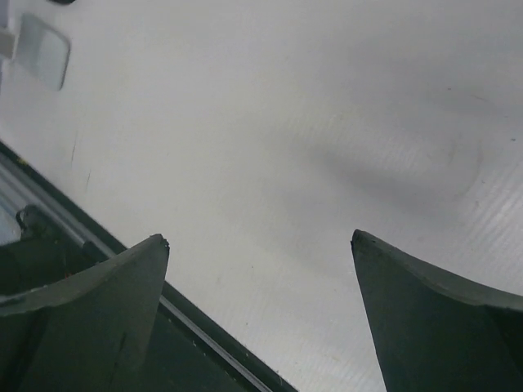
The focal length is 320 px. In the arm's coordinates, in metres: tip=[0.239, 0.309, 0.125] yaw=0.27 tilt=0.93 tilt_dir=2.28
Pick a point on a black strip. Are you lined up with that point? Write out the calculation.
Black strip: at (249, 361)
Going straight down, the gripper lands at: (333, 213)
Offset right in the image ≈ -0.082 m
Offset up in the image ≈ -0.145 m
Image right, in the arm's axes = (cos(yaw), sin(yaw)) = (cos(0.27), sin(0.27)) = (0.964, 0.267)
Image up, in the arm's axes = (-sin(yaw), cos(yaw)) = (-0.267, 0.964)
Move = offset right × image right + offset up × image up = -0.082 × (0.964, 0.267) + (-0.145) × (-0.267, 0.964) = (-0.040, -0.162) m
Target = tip + move = (0.239, 0.309) + (-0.040, -0.162) = (0.199, 0.147) m
Distance to move = √((-0.040)² + (-0.162)²) = 0.167 m
Lined up (within 0.02 m)? 0.167 ≥ 0.02, so no
